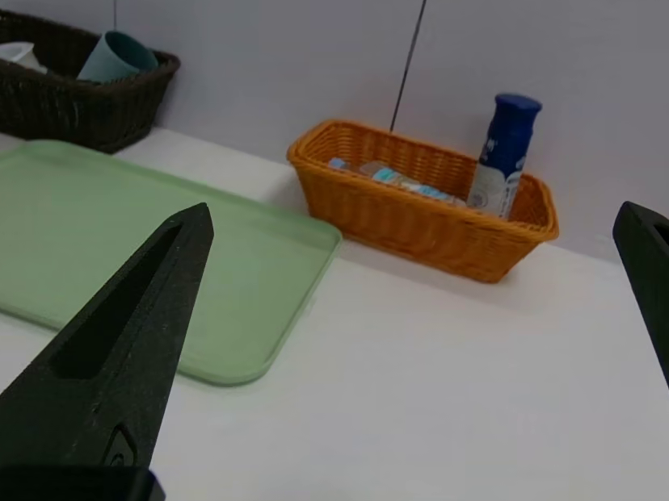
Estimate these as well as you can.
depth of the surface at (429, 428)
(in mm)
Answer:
roughly 369 mm
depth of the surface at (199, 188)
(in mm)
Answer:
roughly 605 mm
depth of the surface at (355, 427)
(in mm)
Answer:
roughly 357 mm
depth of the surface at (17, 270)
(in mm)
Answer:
roughly 430 mm
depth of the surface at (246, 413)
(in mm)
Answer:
roughly 352 mm
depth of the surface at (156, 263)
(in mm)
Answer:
roughly 99 mm
